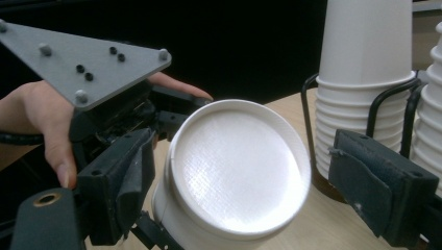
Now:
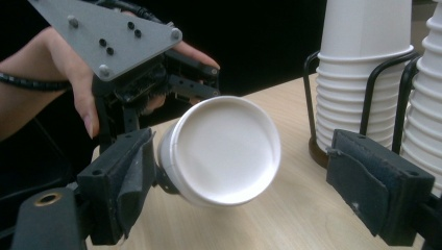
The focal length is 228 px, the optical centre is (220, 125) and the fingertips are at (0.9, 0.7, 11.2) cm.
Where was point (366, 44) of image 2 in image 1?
[367, 71]
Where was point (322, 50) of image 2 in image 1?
[321, 74]
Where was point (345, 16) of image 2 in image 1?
[344, 42]
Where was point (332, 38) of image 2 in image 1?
[331, 63]
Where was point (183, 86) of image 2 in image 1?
[176, 122]
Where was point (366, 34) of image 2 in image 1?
[366, 62]
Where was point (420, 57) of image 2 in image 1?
[424, 87]
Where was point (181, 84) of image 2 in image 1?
[173, 120]
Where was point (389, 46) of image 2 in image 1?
[390, 73]
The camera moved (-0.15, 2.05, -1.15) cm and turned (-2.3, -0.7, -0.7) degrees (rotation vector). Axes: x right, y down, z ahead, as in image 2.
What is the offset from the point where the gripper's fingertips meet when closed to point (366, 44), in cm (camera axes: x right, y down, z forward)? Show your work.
Match in image 1: (367, 71)
Lens distortion: small
Without the rotation = (367, 71) rotated by (2.3, 0.7, 0.7) degrees = (373, 63)
Disparity in y = 63 - 44 = 19 px
Pixels from centre = 63 - 125 = -62 px
Depth = (focal length · move down - pixels from centre · move ahead) / disparity = (228 · 2.05 - (-62) · (-1.15)) / 19 = (467.4 - 71.3) / 19 = 396.1 / 19 = 20.8 cm
Right of the camera ≈ 13.5 cm
Down from the camera ≈ -7.5 cm
Offset = (right, down, depth) - fingertips = (13.5, -7.5, 20.8) - (0.9, 0.7, 11.2) = (12.6, -8.2, 9.6) cm
Between the fingers? no
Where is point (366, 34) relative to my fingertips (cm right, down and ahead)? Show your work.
Match in image 1: (366, 62)
Lens distortion: small
Without the rotation = (366, 62) rotated by (2.3, 0.7, 0.7) degrees = (373, 53)
Disparity in y = 53 - 34 = 19 px
Pixels from centre = 53 - 125 = -72 px
Depth = (focal length · move down - pixels from centre · move ahead) / disparity = (228 · 2.05 - (-72) · (-1.15)) / 19 = (467.4 - 82.8) / 19 = 384.6 / 19 = 20.2 cm
Right of the camera ≈ 13.1 cm
Down from the camera ≈ -8.1 cm
Offset = (right, down, depth) - fingertips = (13.1, -8.1, 20.2) - (0.9, 0.7, 11.2) = (12.2, -8.8, 9.0) cm
Between the fingers? no
